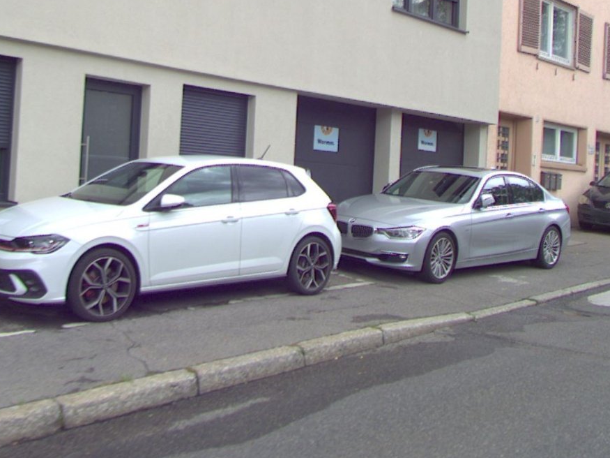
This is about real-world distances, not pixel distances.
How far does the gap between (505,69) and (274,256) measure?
30.8ft

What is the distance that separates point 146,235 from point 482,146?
32.1 feet

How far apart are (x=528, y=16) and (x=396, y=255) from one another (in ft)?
28.8

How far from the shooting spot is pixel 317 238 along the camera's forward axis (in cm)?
768

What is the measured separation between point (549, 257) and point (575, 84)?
7646mm

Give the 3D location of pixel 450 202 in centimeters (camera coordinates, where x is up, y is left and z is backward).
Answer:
(38, -194, -978)

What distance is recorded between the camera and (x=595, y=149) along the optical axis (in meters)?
18.0

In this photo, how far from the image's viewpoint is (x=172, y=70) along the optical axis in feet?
28.5

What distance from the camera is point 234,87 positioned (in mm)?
9507

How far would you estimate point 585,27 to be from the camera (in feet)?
56.0

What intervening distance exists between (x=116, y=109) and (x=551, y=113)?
11.2 m

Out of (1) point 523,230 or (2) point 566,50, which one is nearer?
(1) point 523,230

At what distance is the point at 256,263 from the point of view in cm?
715

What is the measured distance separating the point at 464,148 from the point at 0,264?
10.8m

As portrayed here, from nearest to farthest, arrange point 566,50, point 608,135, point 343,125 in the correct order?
1. point 343,125
2. point 566,50
3. point 608,135

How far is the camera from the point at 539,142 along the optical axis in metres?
16.6

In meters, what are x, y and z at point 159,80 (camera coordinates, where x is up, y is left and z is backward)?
(1.82, 1.86, -8.60)

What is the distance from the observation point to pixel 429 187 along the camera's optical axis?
37.3 feet

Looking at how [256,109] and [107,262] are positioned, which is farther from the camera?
[256,109]

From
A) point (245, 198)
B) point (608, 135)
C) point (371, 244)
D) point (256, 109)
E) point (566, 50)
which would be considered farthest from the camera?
point (608, 135)

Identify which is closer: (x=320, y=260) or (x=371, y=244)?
(x=320, y=260)

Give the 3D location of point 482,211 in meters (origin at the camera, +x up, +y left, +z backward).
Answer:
(0.25, -2.31, -9.62)

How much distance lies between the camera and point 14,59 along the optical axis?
7190 mm
